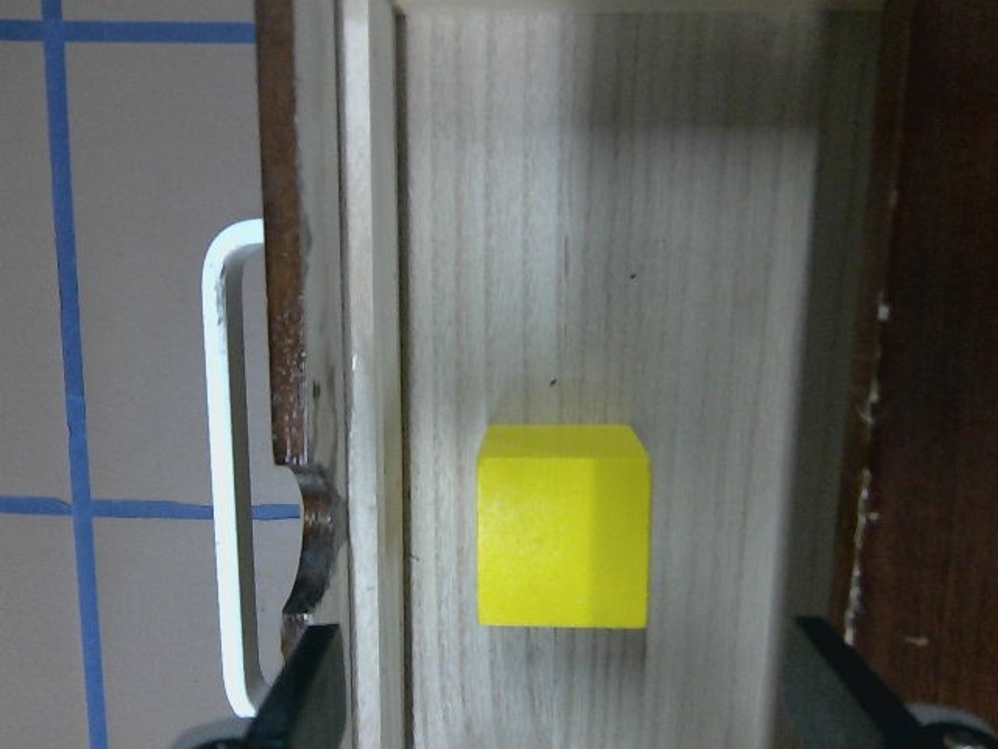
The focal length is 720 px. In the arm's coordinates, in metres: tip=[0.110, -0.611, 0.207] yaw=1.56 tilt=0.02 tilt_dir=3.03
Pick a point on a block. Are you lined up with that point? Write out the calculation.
Block: pixel (563, 490)
Spot straight below the gripper: (548, 568)
Offset right in the image: about 0.005 m
Offset up in the image: about 0.023 m
Image right, in the arm's axes = (cos(yaw), sin(yaw)) = (cos(1.56), sin(1.56)) = (0.011, 1.000)
Image up, in the arm's axes = (-sin(yaw), cos(yaw)) = (-1.000, 0.011)
Move = offset right * image right + offset up * image up = 0.005 * (0.011, 1.000) + 0.023 * (-1.000, 0.011) = (-0.023, 0.005) m
Goal = tip + move = (0.110, -0.611) + (-0.023, 0.005) = (0.087, -0.606) m
Length of the move = sqrt((-0.023)^2 + 0.005^2) = 0.024 m
Lined up (within 0.02 m)? 0.024 >= 0.02, so no
